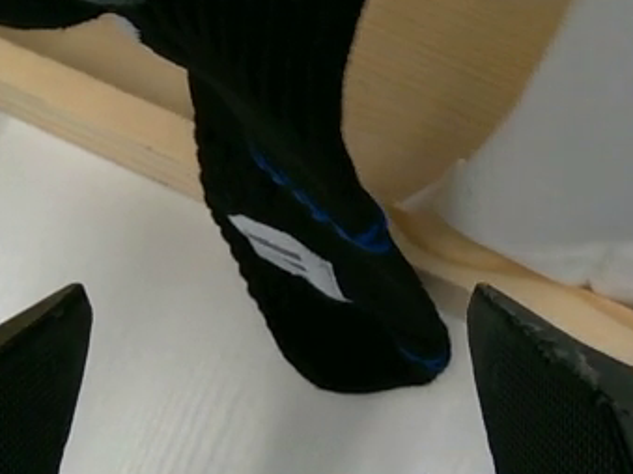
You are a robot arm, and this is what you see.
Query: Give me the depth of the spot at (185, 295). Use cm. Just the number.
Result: 29.1
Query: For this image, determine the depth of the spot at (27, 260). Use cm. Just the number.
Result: 29.6
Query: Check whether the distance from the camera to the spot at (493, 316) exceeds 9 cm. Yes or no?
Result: Yes
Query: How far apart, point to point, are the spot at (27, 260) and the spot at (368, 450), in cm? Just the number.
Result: 15.5
